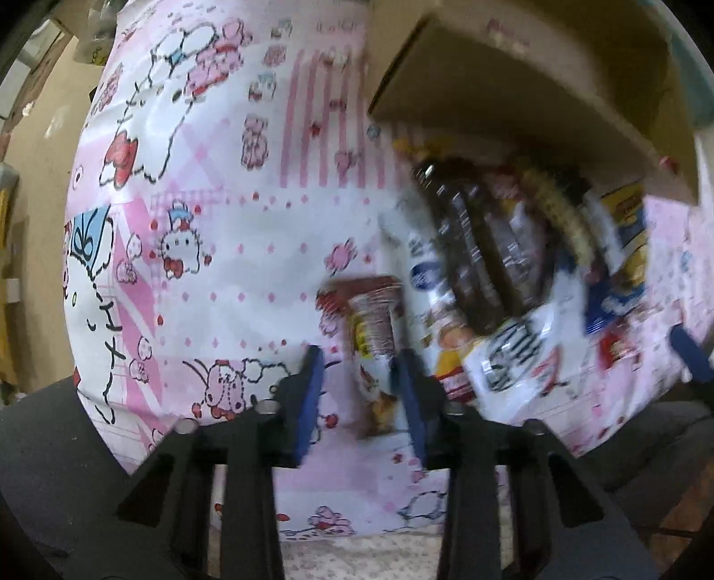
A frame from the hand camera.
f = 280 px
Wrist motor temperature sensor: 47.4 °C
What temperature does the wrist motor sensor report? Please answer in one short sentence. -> The wrist motor sensor reports a temperature of 47.4 °C.
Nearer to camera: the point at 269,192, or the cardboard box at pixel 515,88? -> the cardboard box at pixel 515,88
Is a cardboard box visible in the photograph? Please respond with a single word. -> Yes
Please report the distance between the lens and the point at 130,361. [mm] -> approx. 113mm
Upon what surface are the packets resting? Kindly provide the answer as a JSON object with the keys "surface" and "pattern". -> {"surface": "white fabric", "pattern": "pink and red cartoon characters"}
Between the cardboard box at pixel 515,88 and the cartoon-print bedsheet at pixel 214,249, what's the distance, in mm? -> approx. 146mm
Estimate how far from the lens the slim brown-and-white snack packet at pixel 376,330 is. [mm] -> approx. 117mm
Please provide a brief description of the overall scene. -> A black gripper with two fingers is positioned over a white fabric printed with pink and red cartoon characters. A slim packet lies near the fingers, and several other packaged items are gathered to its right. A brown cardboard box stands at the upper right.
